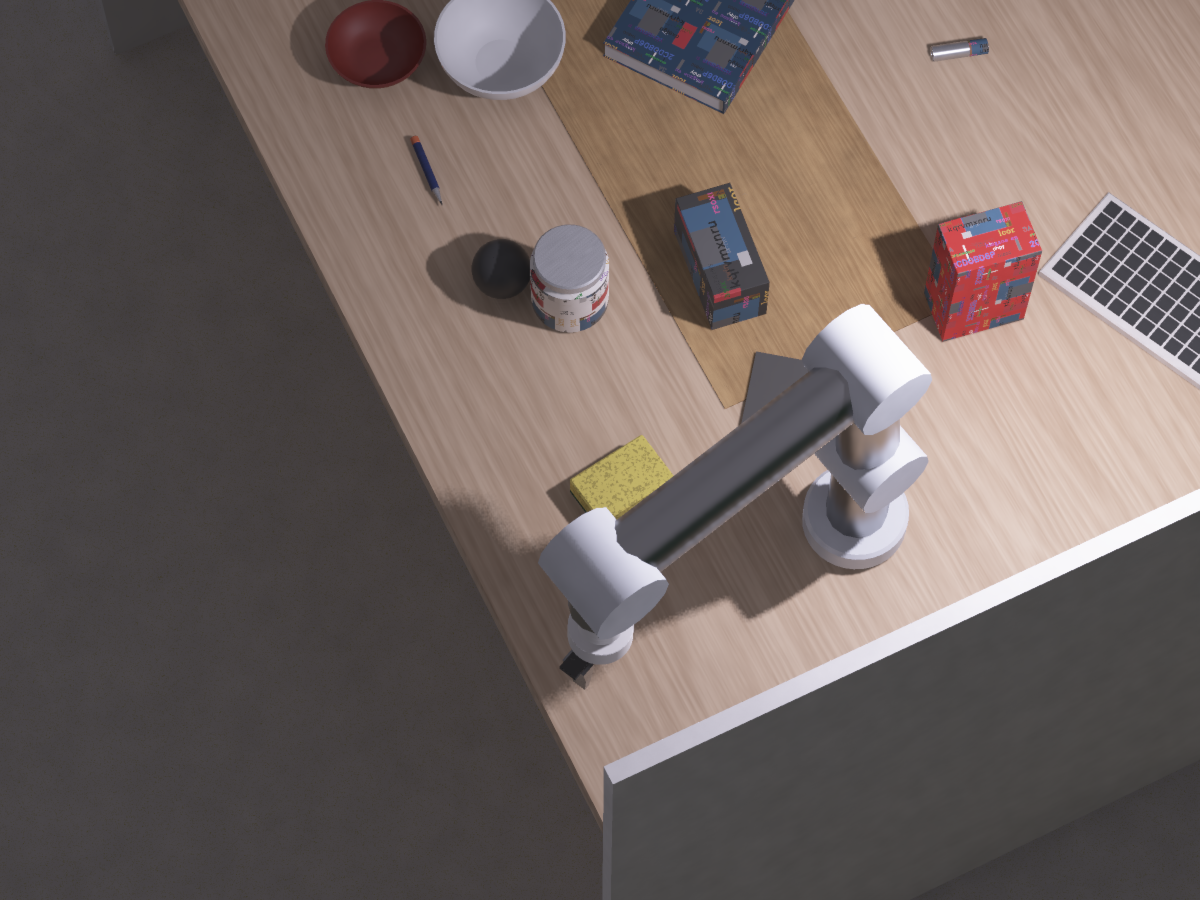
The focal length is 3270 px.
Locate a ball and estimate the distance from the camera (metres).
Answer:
(501,268), 3.577 metres

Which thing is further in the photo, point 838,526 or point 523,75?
point 523,75

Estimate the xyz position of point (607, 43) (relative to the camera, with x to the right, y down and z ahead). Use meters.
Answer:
(0.009, -0.464, 3.732)

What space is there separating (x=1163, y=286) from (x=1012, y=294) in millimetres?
191

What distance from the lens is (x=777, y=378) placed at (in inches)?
141.21

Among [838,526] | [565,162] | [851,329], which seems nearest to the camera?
[851,329]

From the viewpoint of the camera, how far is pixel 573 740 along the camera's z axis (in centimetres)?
342.2

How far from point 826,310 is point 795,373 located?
88mm

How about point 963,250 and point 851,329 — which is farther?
point 963,250

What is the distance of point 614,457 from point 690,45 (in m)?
0.52

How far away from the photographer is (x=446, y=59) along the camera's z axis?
3.72m

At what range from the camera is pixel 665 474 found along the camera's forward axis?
11.523ft

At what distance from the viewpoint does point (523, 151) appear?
146.04 inches

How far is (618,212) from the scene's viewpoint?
3.67 meters

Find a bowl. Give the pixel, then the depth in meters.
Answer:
(499, 45), 3.759 meters

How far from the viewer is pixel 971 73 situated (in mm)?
3753

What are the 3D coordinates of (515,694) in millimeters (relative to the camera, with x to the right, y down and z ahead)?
(-110, 319, 4261)

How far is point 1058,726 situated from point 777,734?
1.985 ft

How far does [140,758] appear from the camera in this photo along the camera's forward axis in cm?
422.4
